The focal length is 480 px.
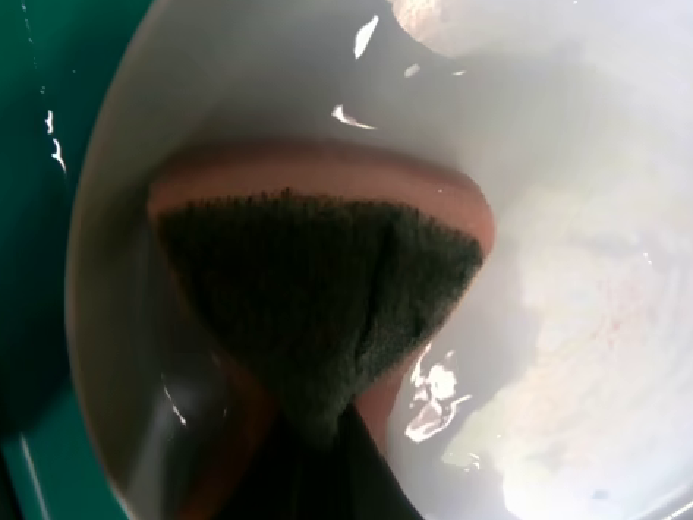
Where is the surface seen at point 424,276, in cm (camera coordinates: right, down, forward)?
(1.3, 0.3, 8.4)

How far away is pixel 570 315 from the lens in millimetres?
110

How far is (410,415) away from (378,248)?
50mm

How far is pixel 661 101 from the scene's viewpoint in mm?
95

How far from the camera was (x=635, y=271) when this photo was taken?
0.11 meters

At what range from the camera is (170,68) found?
7.5cm

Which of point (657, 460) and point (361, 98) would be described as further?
point (657, 460)

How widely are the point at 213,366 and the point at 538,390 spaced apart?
3.00 inches

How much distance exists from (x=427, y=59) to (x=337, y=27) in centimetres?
1.6

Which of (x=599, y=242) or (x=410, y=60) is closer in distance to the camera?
(x=410, y=60)

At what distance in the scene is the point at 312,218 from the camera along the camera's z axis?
76 millimetres

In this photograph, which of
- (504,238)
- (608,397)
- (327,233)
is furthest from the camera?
(608,397)

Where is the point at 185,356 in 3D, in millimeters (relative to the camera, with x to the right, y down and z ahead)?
(-31, 19, 91)

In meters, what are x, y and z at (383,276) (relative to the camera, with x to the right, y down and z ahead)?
(0.006, 0.003, 0.079)

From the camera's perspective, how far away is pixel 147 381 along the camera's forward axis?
9.1cm

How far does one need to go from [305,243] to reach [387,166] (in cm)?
2.3

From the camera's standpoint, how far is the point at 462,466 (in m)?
0.12

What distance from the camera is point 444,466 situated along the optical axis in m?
0.12

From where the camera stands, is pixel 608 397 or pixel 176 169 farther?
pixel 608 397

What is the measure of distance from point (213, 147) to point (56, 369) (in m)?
0.05

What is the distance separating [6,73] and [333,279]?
61 millimetres

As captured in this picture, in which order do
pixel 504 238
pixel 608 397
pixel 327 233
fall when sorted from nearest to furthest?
pixel 327 233 < pixel 504 238 < pixel 608 397

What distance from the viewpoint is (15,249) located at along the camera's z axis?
8.0 centimetres
